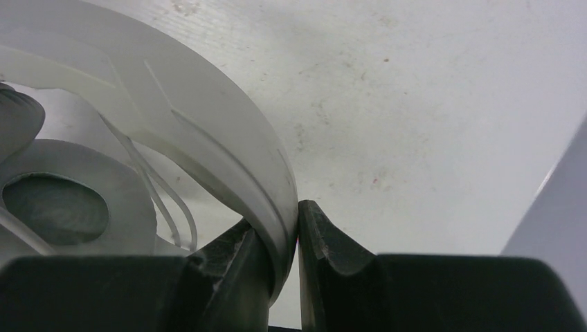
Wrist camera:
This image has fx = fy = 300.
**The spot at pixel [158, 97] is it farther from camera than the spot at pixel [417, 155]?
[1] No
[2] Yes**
1

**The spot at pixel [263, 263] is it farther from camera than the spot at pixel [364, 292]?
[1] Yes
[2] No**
1

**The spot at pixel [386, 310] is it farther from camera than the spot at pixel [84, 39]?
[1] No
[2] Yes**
1

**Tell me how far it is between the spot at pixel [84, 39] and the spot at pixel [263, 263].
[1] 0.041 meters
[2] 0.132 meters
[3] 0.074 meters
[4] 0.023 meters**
3

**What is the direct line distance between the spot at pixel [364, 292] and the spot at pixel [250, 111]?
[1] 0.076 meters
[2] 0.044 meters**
1

